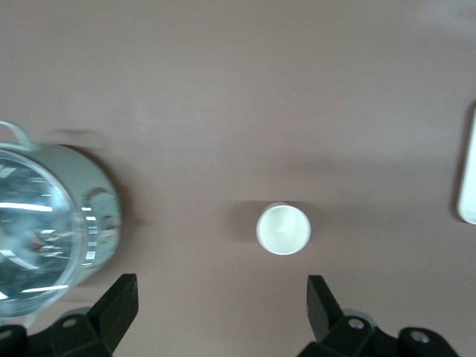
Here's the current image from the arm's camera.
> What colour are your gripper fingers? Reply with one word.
Black
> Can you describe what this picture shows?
Two black gripper fingers reach in over a plain greyish-brown surface that holds a pale pot-like appliance with a clear lid, a small round white object, and part of another white object at the right edge.
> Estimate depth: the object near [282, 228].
455 millimetres.
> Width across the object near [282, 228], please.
81 millimetres.
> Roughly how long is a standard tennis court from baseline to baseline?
A standard tennis court is about 23.8 metres (78 feet) long.
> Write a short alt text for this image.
A robot gripper above a plain surface with a lidded pot-like appliance and a small white round object.
